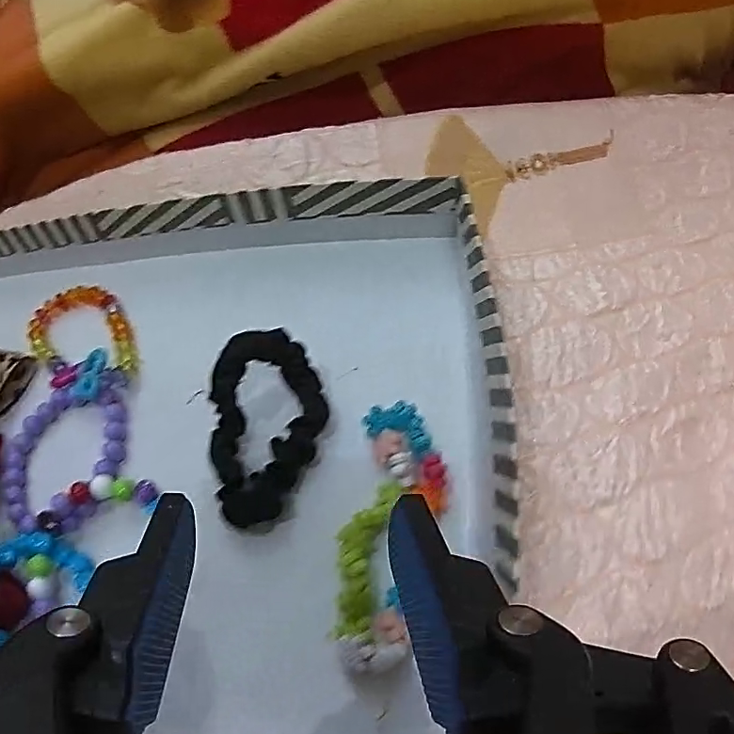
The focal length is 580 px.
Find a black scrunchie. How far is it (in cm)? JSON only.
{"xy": [247, 501], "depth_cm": 20.3}
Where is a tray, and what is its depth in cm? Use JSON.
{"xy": [373, 271], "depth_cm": 26.0}
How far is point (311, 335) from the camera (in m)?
0.249
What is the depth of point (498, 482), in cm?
17.6
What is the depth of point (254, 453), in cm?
22.4
